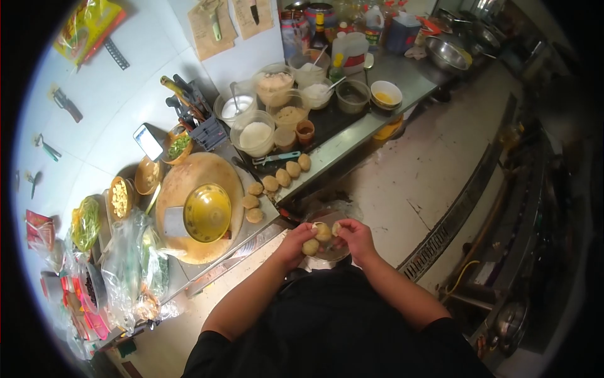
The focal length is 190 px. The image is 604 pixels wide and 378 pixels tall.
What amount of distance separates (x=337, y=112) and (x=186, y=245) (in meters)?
0.79

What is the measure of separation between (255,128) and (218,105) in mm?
194

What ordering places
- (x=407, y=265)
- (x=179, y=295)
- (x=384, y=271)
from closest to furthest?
(x=384, y=271) → (x=179, y=295) → (x=407, y=265)

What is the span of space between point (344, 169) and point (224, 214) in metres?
0.77

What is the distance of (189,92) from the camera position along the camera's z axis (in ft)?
1.74

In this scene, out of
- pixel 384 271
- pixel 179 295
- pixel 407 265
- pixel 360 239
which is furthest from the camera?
pixel 407 265

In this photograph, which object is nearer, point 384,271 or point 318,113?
point 384,271

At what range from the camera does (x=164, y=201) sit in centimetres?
63.2

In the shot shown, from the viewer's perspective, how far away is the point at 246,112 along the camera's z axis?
2.173 ft

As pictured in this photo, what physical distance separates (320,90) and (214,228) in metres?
0.66

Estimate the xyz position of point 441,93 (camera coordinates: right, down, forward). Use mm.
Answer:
(1114, -816, 1247)

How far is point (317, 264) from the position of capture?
1.34 metres

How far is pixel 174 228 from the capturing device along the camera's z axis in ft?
1.98

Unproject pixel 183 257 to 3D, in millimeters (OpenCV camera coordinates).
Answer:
(-486, 265, 580)

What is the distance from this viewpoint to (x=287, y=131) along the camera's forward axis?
2.052 ft

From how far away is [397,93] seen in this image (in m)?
0.72

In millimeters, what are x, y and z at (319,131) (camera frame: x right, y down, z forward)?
(29, -220, 738)

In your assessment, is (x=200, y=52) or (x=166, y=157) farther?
(x=166, y=157)

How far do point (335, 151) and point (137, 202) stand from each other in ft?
3.00

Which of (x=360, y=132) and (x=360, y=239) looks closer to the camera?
(x=360, y=239)

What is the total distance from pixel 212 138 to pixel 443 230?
182.3cm

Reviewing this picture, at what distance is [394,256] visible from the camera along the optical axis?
136.0 cm

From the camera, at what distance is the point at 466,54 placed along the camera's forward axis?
0.91 meters
